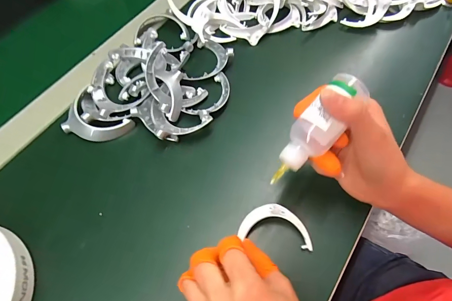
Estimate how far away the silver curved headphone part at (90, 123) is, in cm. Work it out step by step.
Edge pixels: (77, 96), (127, 133)
True size: about 6.9 cm
Size in the image = sqrt((127 - 77)^2 + (133 - 96)^2) = 62 px
Focal length: about 300 px
Distance = focal length * true size / size in the image = 300 * 6.9 / 62 = 33.4 cm
